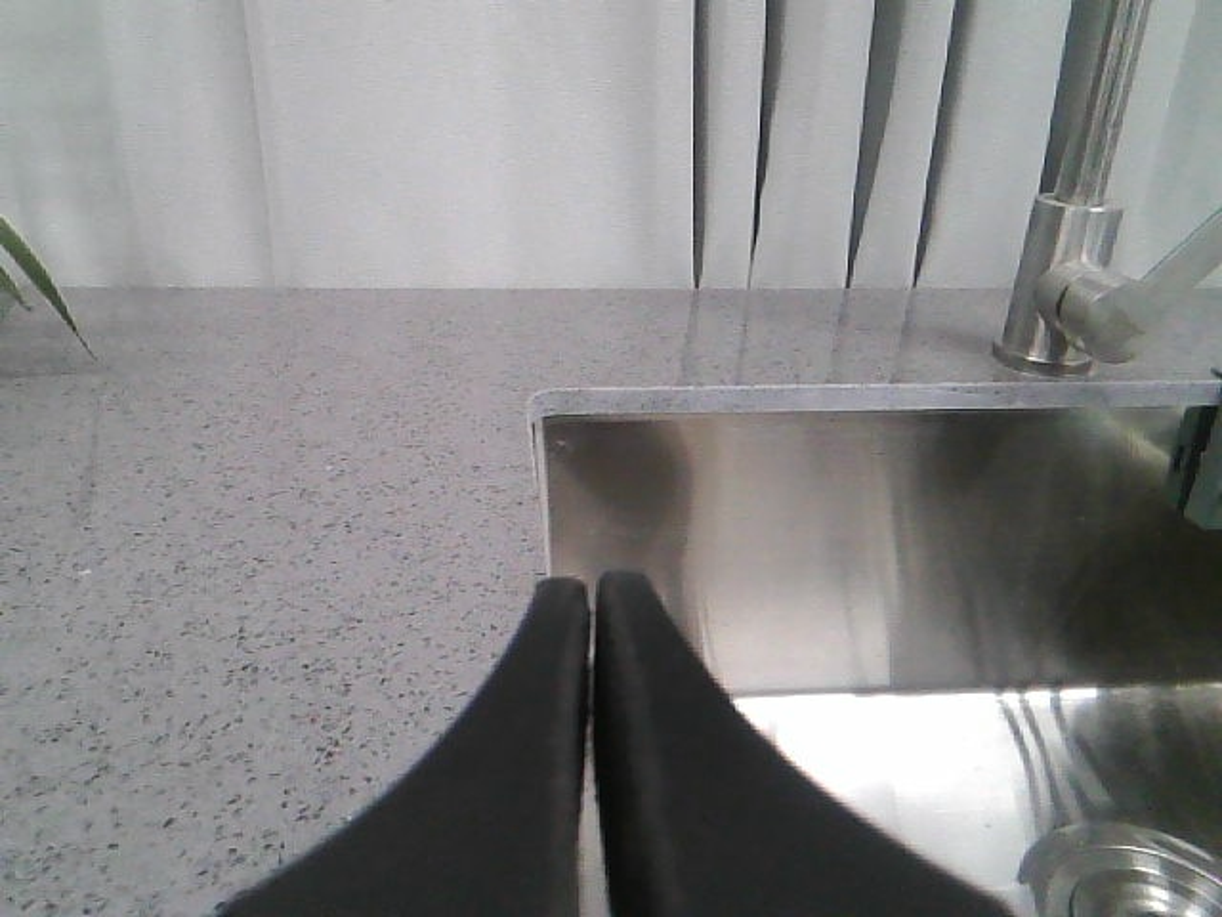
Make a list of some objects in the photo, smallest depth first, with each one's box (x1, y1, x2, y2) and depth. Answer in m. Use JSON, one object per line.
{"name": "metal faucet", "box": [993, 0, 1222, 376], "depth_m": 0.477}
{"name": "stainless steel sink", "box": [535, 382, 1222, 915], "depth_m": 0.563}
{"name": "white curtain", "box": [0, 0, 1222, 287], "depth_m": 0.575}

